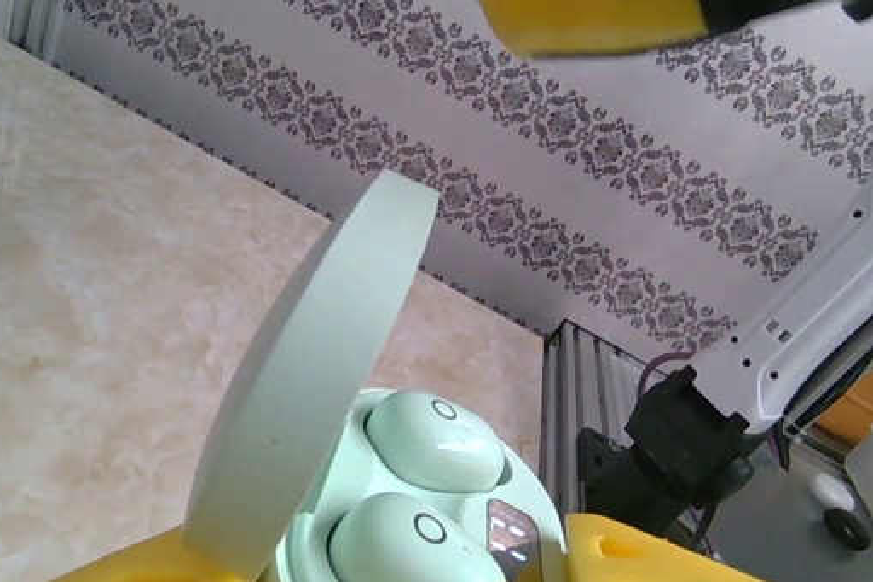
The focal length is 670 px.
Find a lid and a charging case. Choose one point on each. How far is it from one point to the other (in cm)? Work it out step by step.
Lid: pixel (316, 345), depth ≈ 6.3 cm
Charging case: pixel (290, 461), depth ≈ 6.4 cm
Difference across the image ≈ 1.1 cm
Depth difference = 6.4 − 6.3 = 0.1 cm
Total distance = √(difference across the image² + depth difference²) = √(1.1² + 0.1²) = 1.1 cm
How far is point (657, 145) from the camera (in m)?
0.72
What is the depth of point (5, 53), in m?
0.71
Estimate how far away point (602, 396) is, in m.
0.72
